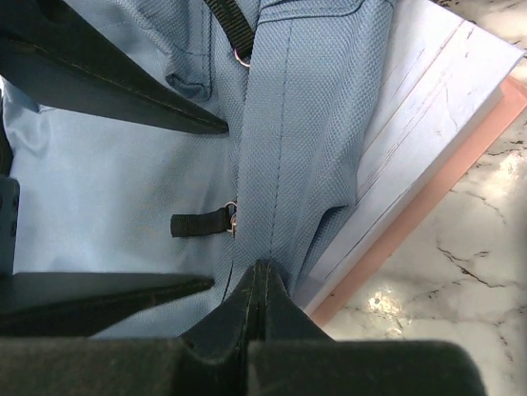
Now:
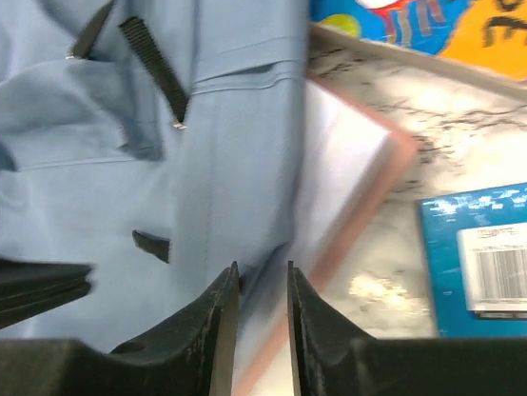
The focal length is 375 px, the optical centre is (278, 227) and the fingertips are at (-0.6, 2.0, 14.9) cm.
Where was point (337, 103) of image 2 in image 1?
[453, 17]
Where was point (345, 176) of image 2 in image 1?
[446, 117]
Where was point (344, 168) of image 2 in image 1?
[446, 108]
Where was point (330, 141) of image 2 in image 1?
[436, 69]
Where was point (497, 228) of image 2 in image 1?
out of view
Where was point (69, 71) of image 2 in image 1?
out of view
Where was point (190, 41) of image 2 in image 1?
out of view
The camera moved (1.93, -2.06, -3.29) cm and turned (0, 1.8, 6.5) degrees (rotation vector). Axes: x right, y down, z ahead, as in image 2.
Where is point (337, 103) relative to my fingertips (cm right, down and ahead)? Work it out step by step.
Match in image 1: (453, 17)
Lens distortion: small
Corrected for the turn = (453, 17) rotated by (0, -1.8, -6.5) degrees = (414, 2)
Disparity in y = 2 - 103 = -101 px
Pixels from centre = 2 - 227 = -225 px
Depth = (focal length * move down - pixels from centre * move ahead) / disparity = (375 * (-2.06) - (-225) * (-3.29)) / (-101) = (-772.5 - 740.25) / (-101) = -1512.75 / (-101) = 15.0 cm
Right of the camera = (x - centre x) * depth / focal length = (337 - 278) * 15.0 / 375 = 2.4 cm
Down from the camera = (y - centre y) * depth / focal length = (103 - 227) * 15.0 / 375 = -5.0 cm
From the fingertips = (right, down, depth) - fingertips = (2.4, -5.0, 15.0) - (-0.6, 2.0, 14.9) = (3.0, -7.0, 0.1) cm
Would closing now pinch that exact spot? no
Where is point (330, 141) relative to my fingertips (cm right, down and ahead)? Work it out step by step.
Match in image 1: (436, 69)
Lens distortion: small
Corrected for the turn = (436, 69) rotated by (0, -1.8, -6.5) degrees = (404, 55)
Disparity in y = 55 - 141 = -86 px
Pixels from centre = 55 - 227 = -172 px
Depth = (focal length * move down - pixels from centre * move ahead) / disparity = (375 * (-2.06) - (-172) * (-3.29)) / (-86) = (-772.5 - 565.88) / (-86) = -1338.38 / (-86) = 15.6 cm
Right of the camera = (x - centre x) * depth / focal length = (330 - 278) * 15.6 / 375 = 2.2 cm
Down from the camera = (y - centre y) * depth / focal length = (141 - 227) * 15.6 / 375 = -3.6 cm
From the fingertips = (right, down, depth) - fingertips = (2.2, -3.6, 15.6) - (-0.6, 2.0, 14.9) = (2.8, -5.6, 0.7) cm
Would closing now pinch that exact spot? no
